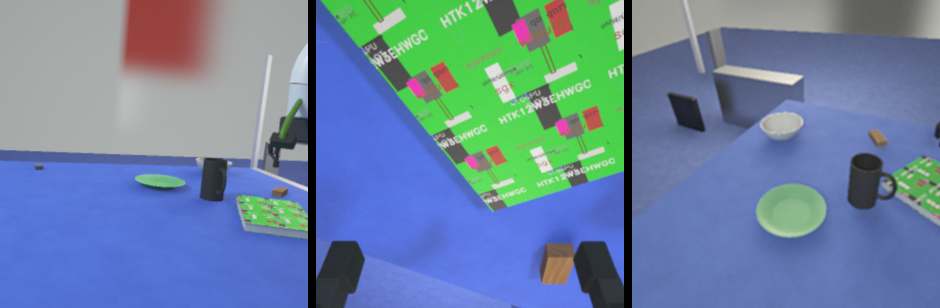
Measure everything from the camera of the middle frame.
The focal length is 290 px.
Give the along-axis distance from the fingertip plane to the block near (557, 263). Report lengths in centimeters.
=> 10.3 centimeters.
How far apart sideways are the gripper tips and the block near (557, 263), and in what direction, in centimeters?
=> 9.8 centimeters to the right.
